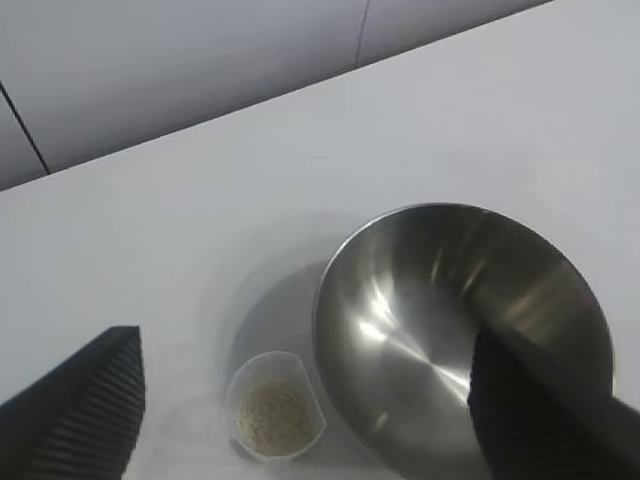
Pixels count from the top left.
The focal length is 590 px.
Q: the depth at the surface at x=368, y=175, in centimeters? Return JSON.
A: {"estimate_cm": 59.6}
Q: Camera-to-surface at x=13, y=167 range, in centimeters? Return JSON.
A: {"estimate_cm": 61.4}
Q: From this vantage point, how far off is the surface at x=489, y=200, in centimeters? Return JSON.
A: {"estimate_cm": 59.8}
Q: What's the camera depth reading for the surface at x=292, y=428, in centimeters? Return JSON.
A: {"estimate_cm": 45.4}
Q: Looking at this photo, what's the depth of the surface at x=511, y=204, in centimeters? Return JSON.
A: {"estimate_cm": 59.9}
